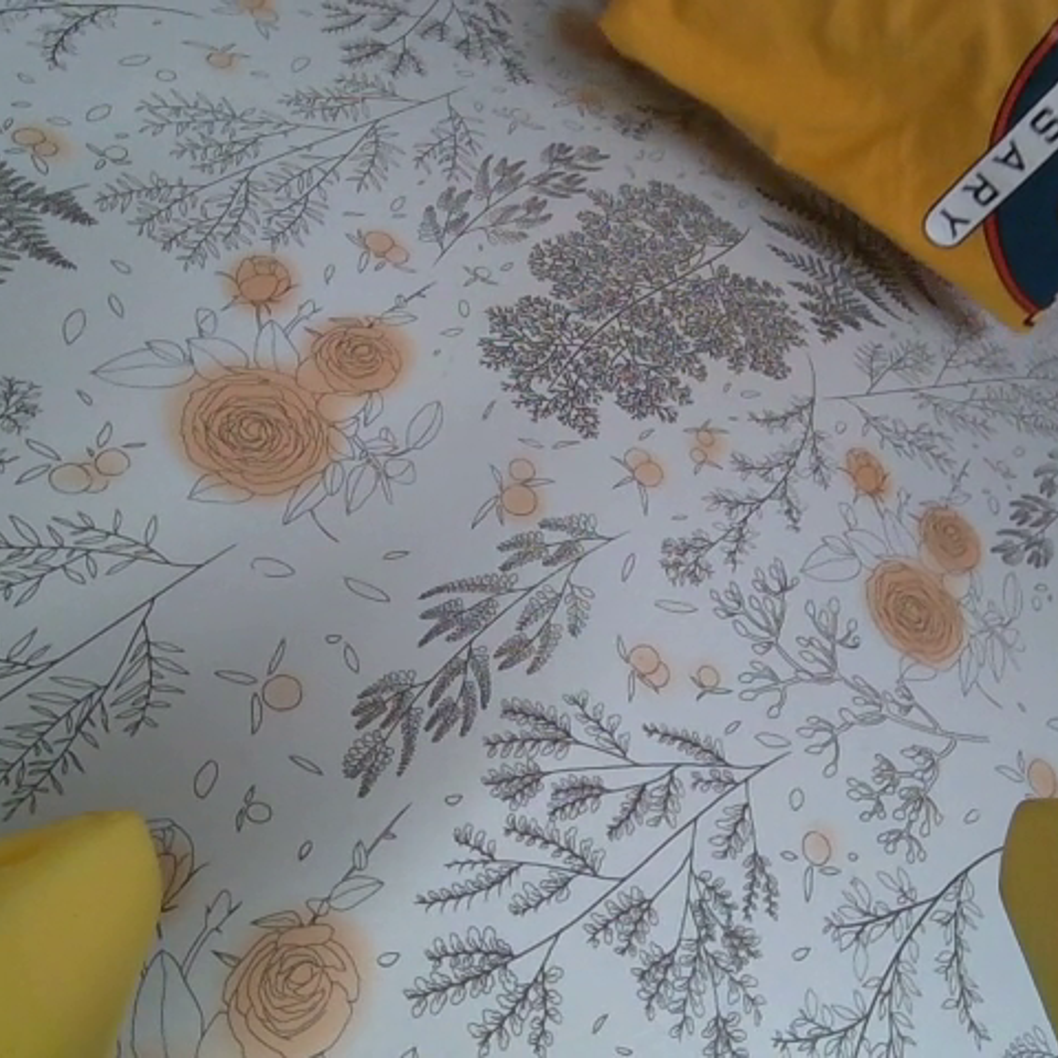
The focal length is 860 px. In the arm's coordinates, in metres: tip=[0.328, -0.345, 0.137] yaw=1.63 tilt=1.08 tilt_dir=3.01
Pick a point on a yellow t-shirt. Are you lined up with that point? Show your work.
Yellow t-shirt: pixel (995, 131)
Spot straight below the gripper: (399, 973)
Gap right in the image ≈ 0.178 m
Gap up in the image ≈ 0.276 m
Image right, in the arm's axes = (cos(yaw), sin(yaw)) = (cos(1.63), sin(1.63)) = (-0.059, 0.998)
Image up, in the arm's axes = (-sin(yaw), cos(yaw)) = (-0.998, -0.059)
Move = gap right * image right + gap up * image up = 0.178 * (-0.059, 0.998) + 0.276 * (-0.998, -0.059) = (-0.286, 0.161) m
Goal = tip + move = (0.328, -0.345) + (-0.286, 0.161) = (0.042, -0.184) m
Distance to move = sqrt((-0.286)^2 + 0.161^2) = 0.328 m
Lined up (within 0.02 m)? 0.328 >= 0.02, so no
